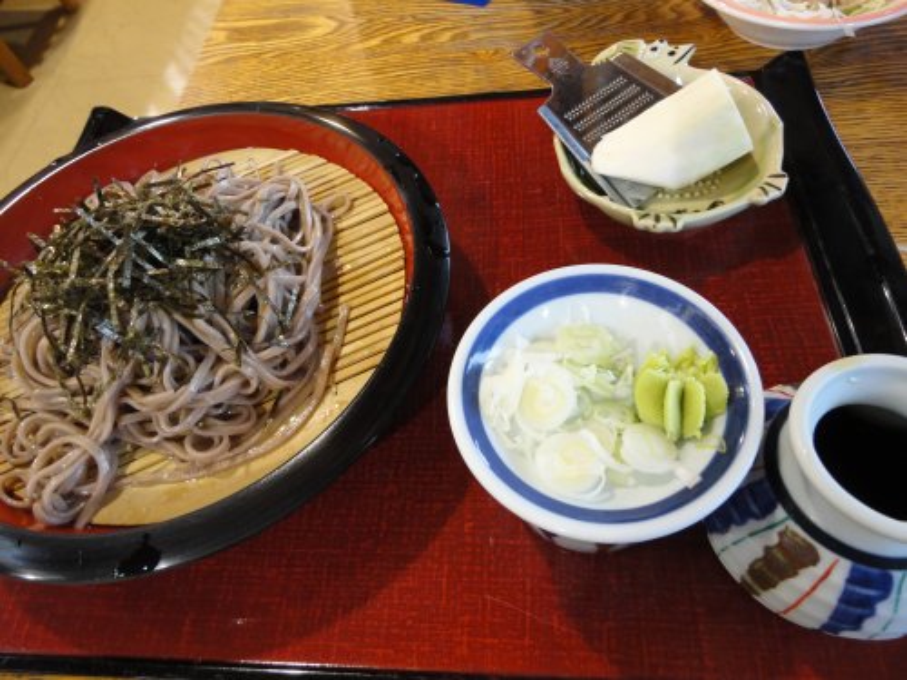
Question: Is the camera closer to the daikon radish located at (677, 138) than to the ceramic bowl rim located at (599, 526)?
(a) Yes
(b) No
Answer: b

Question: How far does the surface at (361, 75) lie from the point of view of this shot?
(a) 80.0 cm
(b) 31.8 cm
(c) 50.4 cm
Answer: c

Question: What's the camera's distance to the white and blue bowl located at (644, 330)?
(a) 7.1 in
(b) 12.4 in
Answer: b

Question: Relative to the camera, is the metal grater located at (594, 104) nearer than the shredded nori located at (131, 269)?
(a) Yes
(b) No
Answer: b

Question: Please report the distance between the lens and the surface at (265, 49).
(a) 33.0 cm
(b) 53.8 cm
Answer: b

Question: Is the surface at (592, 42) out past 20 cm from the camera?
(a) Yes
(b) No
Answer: a

